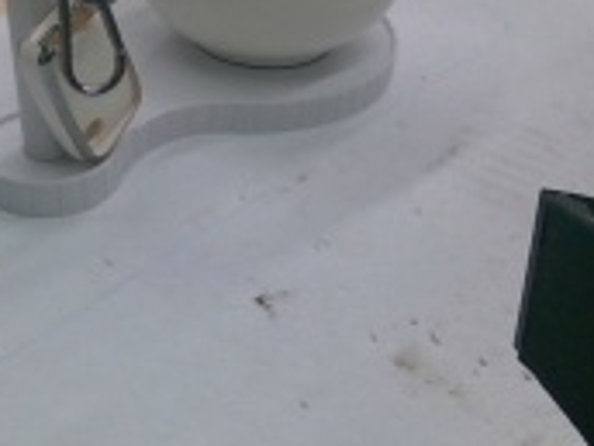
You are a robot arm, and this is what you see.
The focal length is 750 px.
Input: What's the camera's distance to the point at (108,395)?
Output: 22.3 centimeters
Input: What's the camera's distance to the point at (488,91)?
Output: 40.6 centimeters
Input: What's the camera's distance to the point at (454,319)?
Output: 27.1 centimeters
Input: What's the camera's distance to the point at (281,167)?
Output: 32.8 centimeters
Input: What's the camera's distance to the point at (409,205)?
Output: 31.9 centimeters
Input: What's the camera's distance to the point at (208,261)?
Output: 27.6 centimeters
